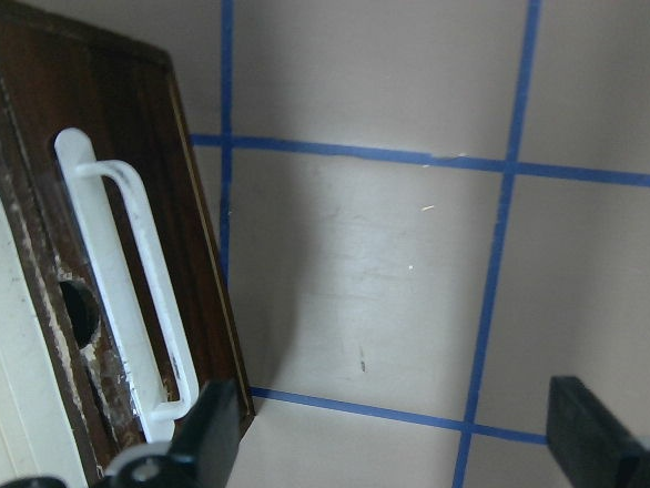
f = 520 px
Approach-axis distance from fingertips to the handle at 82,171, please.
About 5.6 inches
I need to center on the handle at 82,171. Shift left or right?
Left
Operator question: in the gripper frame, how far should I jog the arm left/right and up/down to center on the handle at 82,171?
Left 6.5 inches / up 2.4 inches
